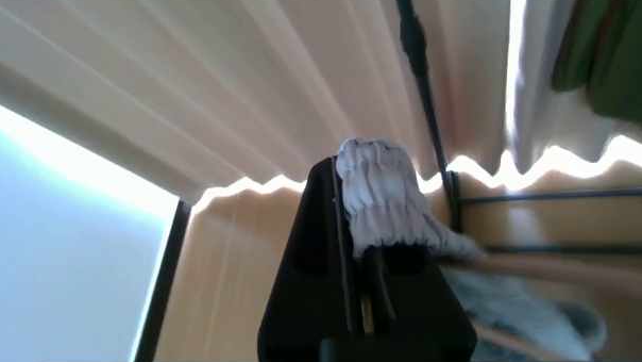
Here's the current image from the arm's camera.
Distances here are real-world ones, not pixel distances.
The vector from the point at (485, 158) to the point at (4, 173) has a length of one hundred fifty-four centimetres.
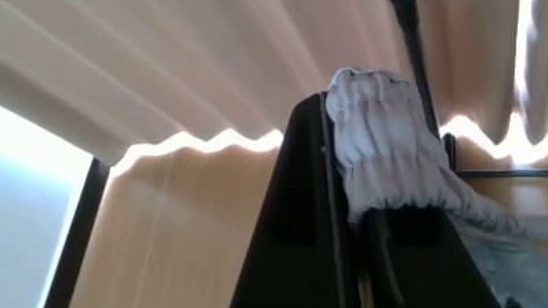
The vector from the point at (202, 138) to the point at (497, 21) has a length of one hundred one centimetres.
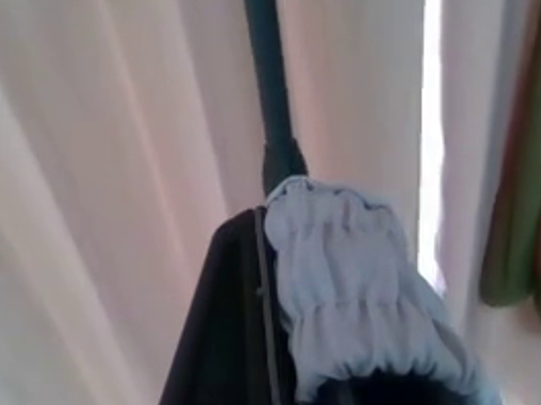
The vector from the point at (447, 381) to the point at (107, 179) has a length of sixty-eight centimetres.
